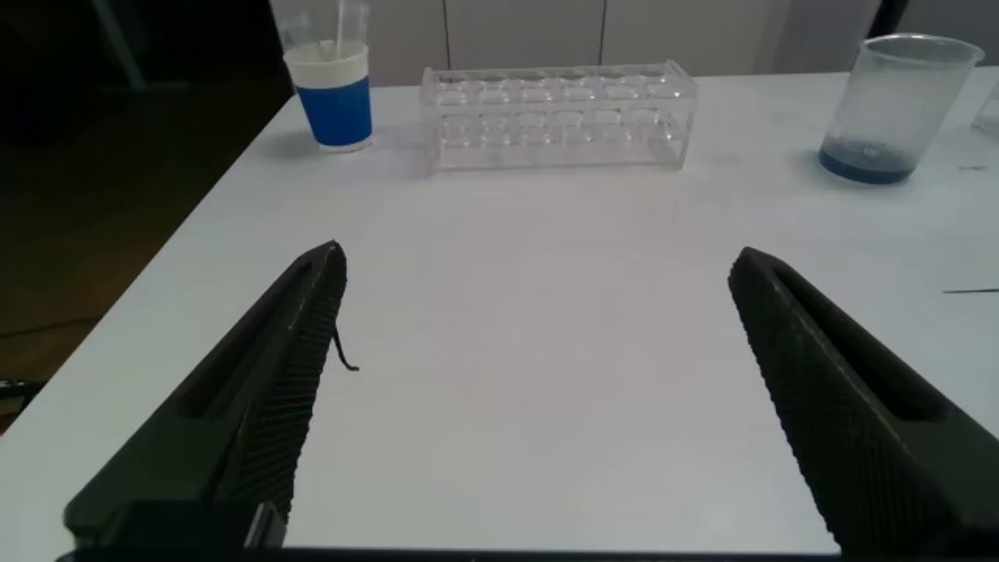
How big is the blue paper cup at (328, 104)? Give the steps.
Real size ≈ 9.9 cm
Opposite edges: (325, 41), (331, 150)
Apparent size = √((331 - 325)² + (150 - 41)²) = 109 px
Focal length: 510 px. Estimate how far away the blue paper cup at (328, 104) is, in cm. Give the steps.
Distance from the camera = focal length × real size / apparent size = 510 × 9.9 / 109 = 46.3 cm
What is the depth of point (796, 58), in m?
1.22
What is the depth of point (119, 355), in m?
0.31
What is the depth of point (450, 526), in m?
0.22
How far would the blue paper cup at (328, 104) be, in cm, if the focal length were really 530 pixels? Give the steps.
Distance from the camera = focal length × real size / apparent size = 530 × 9.9 / 109 = 48.1 cm
